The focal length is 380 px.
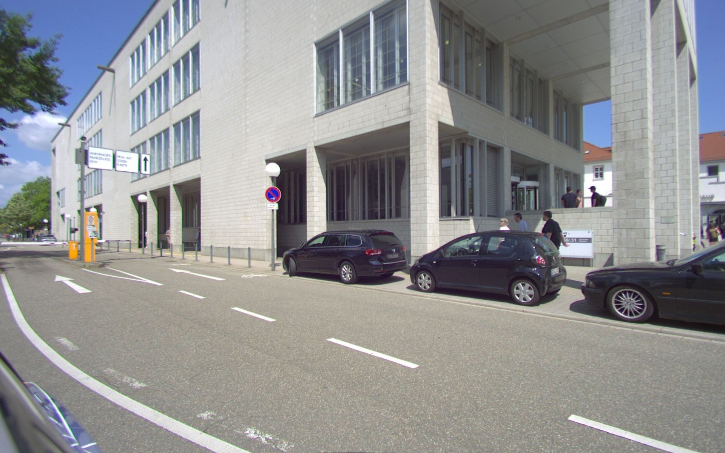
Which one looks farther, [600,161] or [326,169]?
[600,161]

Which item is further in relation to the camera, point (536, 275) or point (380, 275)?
point (380, 275)

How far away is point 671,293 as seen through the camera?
5.72 m

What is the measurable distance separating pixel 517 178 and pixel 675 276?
1152cm

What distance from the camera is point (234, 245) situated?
20228 millimetres

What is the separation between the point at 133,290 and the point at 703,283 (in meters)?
11.7

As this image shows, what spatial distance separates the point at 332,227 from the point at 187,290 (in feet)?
30.5

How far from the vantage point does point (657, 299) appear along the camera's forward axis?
5.94 metres

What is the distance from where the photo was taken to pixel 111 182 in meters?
39.4

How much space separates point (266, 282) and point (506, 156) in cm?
1064

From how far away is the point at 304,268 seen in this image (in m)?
12.0

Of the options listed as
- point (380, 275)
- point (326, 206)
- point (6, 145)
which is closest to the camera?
point (380, 275)

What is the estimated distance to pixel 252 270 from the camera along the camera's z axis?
14.7 meters

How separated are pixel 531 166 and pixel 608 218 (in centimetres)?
755

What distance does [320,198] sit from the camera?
51.1 ft

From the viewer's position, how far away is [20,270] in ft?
51.7

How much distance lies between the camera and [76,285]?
1079 cm

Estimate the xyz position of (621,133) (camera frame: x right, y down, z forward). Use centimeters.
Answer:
(559, -188, 797)

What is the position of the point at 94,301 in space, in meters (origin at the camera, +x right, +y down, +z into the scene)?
(-5.72, 1.63, 8.21)

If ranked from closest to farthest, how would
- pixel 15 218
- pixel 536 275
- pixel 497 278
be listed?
pixel 536 275 → pixel 497 278 → pixel 15 218

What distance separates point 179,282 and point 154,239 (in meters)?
22.3

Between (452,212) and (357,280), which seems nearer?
(357,280)

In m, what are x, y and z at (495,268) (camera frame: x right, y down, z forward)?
(2.92, 0.87, 7.91)
